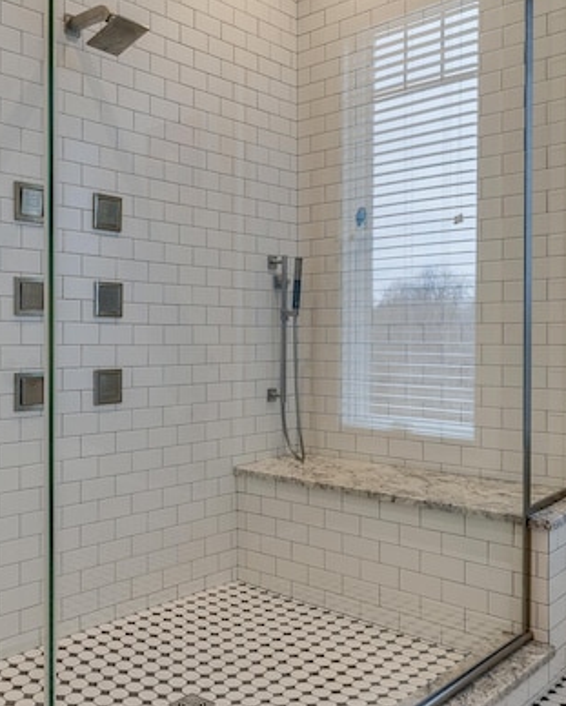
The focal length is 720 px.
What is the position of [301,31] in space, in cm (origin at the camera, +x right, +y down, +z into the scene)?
(5, -120, 277)

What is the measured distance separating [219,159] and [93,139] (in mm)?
641

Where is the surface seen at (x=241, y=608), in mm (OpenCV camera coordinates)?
(-140, 801, 2263)

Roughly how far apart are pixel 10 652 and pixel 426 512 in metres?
1.32

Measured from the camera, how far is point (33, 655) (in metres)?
1.13

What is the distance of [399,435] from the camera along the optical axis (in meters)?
2.68

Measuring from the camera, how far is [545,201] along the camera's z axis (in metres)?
2.48

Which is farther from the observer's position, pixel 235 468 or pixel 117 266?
pixel 235 468

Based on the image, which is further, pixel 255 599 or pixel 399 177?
pixel 399 177

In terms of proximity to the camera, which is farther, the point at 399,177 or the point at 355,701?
the point at 399,177

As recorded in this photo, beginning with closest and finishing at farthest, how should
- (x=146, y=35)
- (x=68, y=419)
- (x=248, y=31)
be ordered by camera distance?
(x=68, y=419) < (x=146, y=35) < (x=248, y=31)

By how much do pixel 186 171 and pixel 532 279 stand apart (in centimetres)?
115

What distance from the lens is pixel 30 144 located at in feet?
4.58

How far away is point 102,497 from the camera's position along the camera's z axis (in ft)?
6.27

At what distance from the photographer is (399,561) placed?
2.27 metres

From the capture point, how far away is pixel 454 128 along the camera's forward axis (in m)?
2.60

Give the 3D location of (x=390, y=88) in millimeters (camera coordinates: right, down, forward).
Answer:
(373, -961, 2726)

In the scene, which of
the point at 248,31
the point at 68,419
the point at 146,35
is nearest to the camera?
the point at 68,419

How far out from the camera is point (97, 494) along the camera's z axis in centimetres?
188

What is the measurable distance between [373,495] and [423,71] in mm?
1481

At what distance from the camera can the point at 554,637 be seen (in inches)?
86.3

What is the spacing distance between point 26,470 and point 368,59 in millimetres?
2145

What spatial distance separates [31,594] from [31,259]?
57 centimetres
